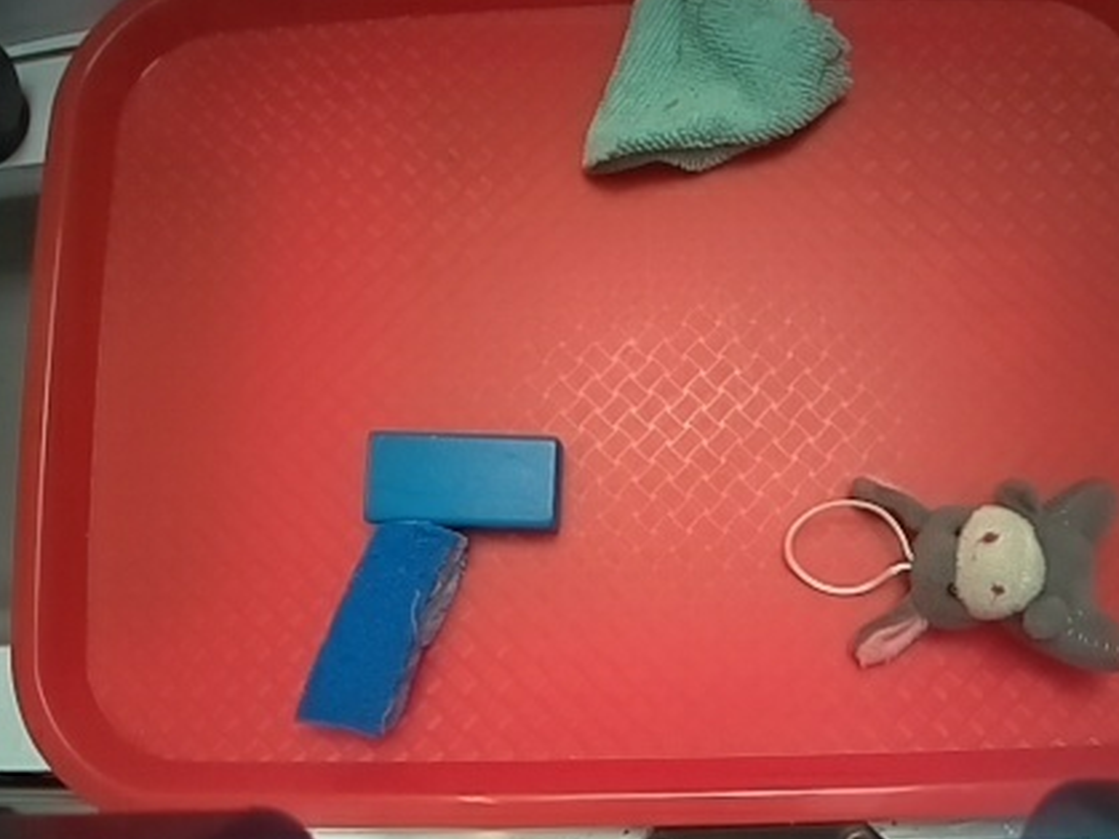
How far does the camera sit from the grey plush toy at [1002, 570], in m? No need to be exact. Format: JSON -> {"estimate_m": 0.27}
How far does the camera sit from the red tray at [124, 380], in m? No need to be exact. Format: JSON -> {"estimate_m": 0.31}
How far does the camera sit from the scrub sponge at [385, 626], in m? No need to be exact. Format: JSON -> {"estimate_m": 0.28}
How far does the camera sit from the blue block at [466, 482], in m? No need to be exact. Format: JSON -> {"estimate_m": 0.29}
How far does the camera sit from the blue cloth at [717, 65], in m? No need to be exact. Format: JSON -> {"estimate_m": 0.30}
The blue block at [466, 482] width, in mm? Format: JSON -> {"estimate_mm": 31}
